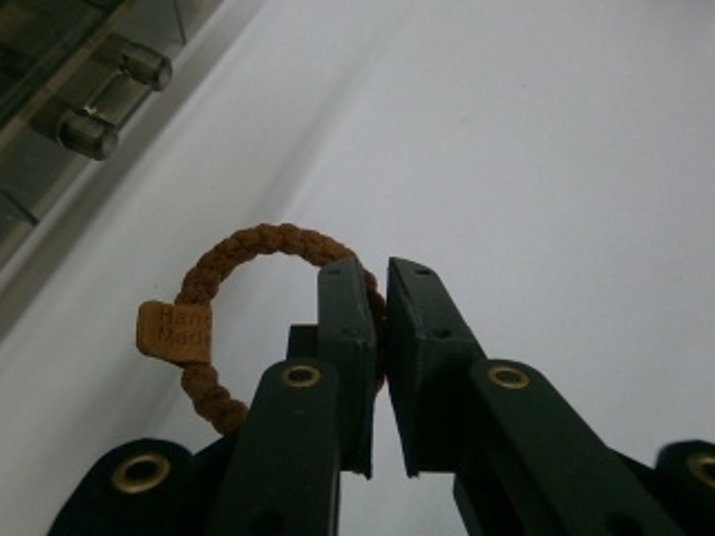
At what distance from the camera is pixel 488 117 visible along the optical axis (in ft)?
0.805

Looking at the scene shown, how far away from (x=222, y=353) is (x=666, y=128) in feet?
0.805

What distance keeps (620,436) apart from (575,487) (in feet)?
0.557

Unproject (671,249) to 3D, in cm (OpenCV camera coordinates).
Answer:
(14.4, -0.9, 22.9)

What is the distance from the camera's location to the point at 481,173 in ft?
0.765

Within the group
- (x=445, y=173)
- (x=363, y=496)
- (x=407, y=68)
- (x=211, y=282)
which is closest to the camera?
(x=211, y=282)

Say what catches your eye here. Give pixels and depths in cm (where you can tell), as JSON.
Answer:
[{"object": "brown braided bracelet", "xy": [237, 253]}, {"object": "white worktop", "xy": [584, 168], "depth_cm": 24.1}]

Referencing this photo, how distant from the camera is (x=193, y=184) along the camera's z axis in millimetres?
214

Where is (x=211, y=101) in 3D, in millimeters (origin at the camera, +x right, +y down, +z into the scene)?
(-71, -80, 230)

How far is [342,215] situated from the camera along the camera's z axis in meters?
0.217

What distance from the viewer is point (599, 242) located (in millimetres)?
226

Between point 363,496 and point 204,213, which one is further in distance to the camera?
point 204,213

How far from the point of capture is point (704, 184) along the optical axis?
245 millimetres

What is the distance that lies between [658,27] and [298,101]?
0.211 meters

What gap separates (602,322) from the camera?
0.212 meters

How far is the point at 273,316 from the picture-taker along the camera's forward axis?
19.7 cm

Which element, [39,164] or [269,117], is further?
[269,117]

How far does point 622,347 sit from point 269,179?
0.553 feet
